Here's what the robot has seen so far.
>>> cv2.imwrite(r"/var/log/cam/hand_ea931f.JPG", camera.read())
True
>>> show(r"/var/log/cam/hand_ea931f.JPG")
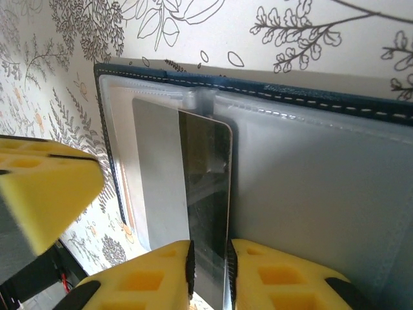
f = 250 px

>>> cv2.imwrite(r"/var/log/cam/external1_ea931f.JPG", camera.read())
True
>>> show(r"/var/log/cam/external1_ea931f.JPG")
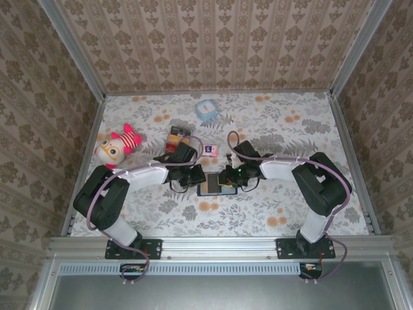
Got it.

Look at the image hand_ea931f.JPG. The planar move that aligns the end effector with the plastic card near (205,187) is 0 centimeters left and 2 centimeters up.
